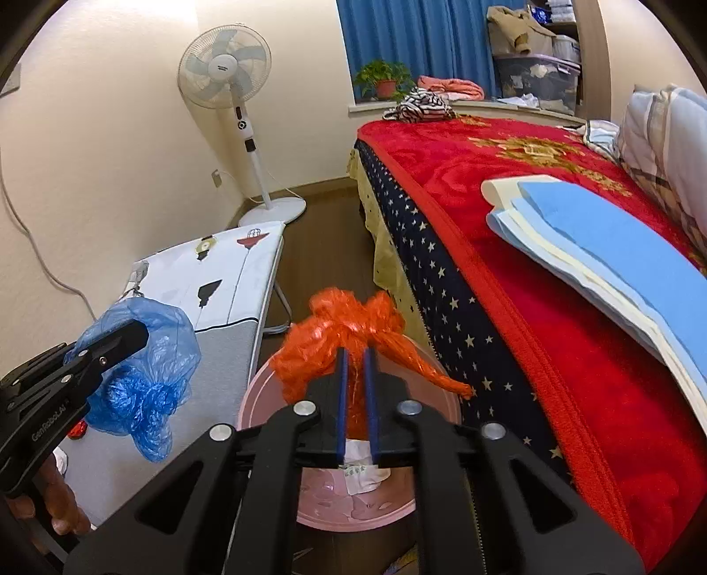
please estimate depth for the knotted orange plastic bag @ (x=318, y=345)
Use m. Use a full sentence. The camera is separated from the knotted orange plastic bag @ (x=318, y=345) by 0.138 m.
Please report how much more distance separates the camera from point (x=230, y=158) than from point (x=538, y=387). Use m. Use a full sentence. The difference in camera distance, point (x=230, y=158) minus point (x=538, y=387), is 1.225 m.
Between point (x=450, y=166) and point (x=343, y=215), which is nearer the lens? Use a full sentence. Looking at point (x=343, y=215) and point (x=450, y=166), what sits nearer the lens is point (x=450, y=166).
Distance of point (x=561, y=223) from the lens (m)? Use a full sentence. The distance from the camera to point (x=561, y=223) comes out to 0.184 m.
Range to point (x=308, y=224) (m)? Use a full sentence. By my estimate, point (x=308, y=224) is 1.322 m from the camera.
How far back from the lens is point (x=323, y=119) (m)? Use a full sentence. The camera is separated from point (x=323, y=119) by 1.301 m.
